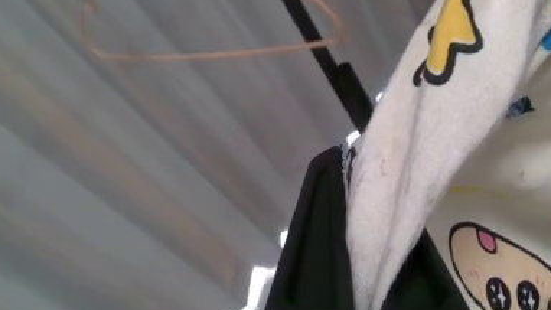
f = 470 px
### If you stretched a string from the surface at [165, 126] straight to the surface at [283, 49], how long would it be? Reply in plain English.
The estimated distance from the surface at [283, 49] to the surface at [165, 126] is 40.9 centimeters.

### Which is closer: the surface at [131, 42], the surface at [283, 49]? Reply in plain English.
From the camera's viewpoint, the closer of the surface at [131, 42] and the surface at [283, 49] is the surface at [131, 42].

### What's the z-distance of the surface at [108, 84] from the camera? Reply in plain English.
The depth of the surface at [108, 84] is 100.0 centimeters.

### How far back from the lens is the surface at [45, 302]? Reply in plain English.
Judging by eye, the surface at [45, 302] is 97.2 centimeters from the camera.

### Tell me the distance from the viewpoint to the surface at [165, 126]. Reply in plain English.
The camera sees the surface at [165, 126] at a depth of 109.8 centimeters.

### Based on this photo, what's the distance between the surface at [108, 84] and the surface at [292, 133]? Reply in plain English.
The real-world distance between the surface at [108, 84] and the surface at [292, 133] is approximately 54.3 centimeters.

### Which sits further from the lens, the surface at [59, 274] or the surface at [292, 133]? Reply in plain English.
Of the surface at [292, 133] and the surface at [59, 274], the one farther from the camera is the surface at [292, 133].

